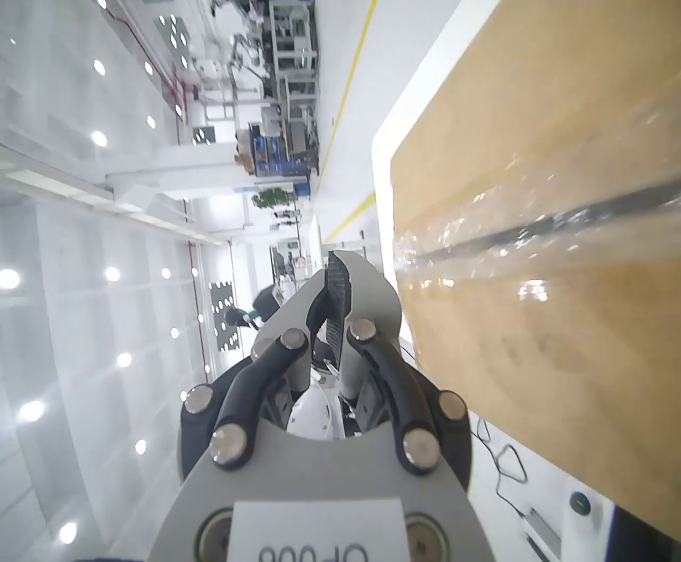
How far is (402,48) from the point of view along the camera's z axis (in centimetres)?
158.9

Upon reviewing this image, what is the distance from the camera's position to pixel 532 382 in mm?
116

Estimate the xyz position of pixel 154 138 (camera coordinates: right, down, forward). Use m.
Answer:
(-3.683, -2.745, 5.092)

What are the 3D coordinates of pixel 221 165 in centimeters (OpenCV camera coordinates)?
(-227.5, -215.5, 515.4)

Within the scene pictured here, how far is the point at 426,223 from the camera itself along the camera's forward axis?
19.3 cm

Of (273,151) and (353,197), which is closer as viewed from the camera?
(353,197)

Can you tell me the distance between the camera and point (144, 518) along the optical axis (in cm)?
369.1

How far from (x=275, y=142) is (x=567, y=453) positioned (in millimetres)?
5697

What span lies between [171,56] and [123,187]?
130.01 inches

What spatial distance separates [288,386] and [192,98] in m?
7.759

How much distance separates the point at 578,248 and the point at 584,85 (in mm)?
56

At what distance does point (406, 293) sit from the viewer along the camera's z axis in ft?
0.802

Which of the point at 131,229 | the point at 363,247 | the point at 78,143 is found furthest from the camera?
the point at 131,229

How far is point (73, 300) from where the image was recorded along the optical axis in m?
3.553

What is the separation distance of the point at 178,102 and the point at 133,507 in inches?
315.83

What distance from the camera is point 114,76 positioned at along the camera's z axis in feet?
13.617

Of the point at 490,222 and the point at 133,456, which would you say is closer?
the point at 490,222

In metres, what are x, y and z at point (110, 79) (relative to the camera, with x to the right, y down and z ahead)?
(-3.874, -3.349, 4.092)

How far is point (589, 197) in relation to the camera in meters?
0.081

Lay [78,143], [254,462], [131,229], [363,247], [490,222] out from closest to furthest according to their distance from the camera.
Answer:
[254,462], [490,222], [363,247], [78,143], [131,229]

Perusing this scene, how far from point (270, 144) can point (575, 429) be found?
571.3cm

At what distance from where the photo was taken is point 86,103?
3642mm

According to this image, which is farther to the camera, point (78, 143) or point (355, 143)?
point (78, 143)
